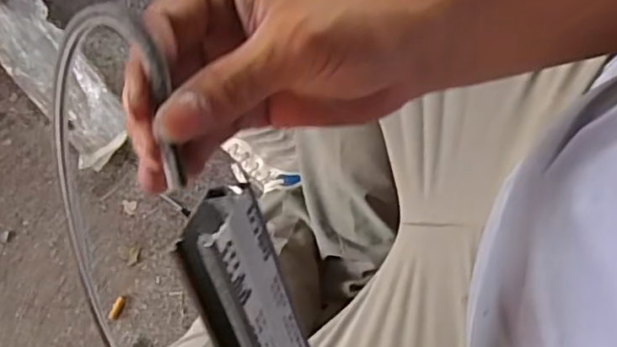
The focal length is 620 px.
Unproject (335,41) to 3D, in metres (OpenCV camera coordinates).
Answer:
(0.010, -0.052, 0.257)

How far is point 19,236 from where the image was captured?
0.77 meters

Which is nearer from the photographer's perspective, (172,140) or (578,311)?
(172,140)

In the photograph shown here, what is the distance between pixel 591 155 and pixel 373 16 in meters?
0.14

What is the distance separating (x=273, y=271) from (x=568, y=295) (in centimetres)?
13.7

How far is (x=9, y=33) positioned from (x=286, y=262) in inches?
20.67

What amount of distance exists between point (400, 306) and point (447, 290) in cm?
3.6

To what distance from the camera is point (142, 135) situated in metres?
0.25

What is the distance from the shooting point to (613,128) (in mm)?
320

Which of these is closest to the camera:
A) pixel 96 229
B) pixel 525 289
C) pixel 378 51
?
pixel 378 51

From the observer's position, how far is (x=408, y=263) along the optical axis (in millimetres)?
479

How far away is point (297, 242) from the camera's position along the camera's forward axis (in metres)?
0.68

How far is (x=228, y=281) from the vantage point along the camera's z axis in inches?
9.71

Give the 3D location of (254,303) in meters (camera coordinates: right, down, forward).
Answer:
(-0.023, 0.056, 0.264)

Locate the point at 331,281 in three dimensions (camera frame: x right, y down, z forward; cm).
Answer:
(2.5, 12.2, 69.2)

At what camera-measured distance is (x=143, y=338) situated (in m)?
0.74

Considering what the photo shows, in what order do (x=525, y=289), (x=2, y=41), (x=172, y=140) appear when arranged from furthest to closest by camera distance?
(x=2, y=41)
(x=525, y=289)
(x=172, y=140)

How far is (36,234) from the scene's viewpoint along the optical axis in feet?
2.54

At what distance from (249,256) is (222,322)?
1.22 inches

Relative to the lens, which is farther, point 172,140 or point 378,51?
point 378,51

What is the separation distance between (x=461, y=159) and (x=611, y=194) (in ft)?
0.66

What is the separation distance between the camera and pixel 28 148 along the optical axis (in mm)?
810

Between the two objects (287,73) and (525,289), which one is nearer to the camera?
(287,73)
